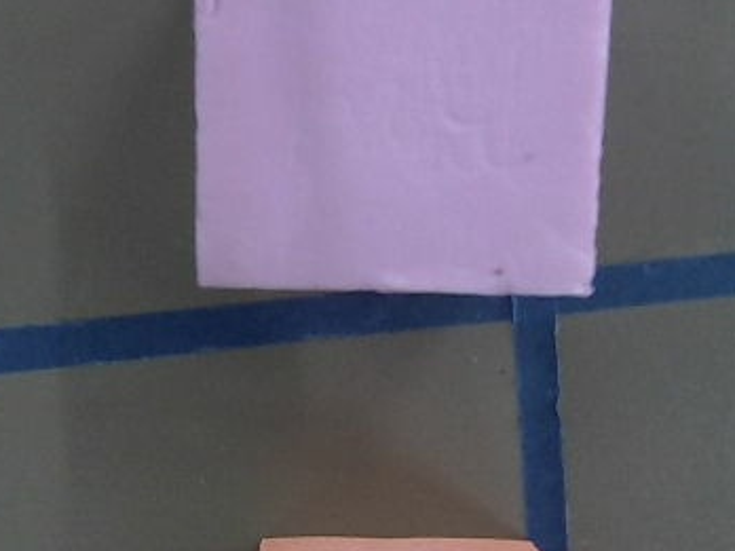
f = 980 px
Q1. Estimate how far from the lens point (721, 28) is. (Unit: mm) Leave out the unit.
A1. 211

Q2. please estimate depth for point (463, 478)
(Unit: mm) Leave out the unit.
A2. 222

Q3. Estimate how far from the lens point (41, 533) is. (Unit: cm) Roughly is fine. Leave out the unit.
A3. 21

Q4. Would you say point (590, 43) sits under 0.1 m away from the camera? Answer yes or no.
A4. No

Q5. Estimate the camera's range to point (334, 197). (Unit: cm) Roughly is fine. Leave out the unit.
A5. 15

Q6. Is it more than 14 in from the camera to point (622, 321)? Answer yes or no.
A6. No

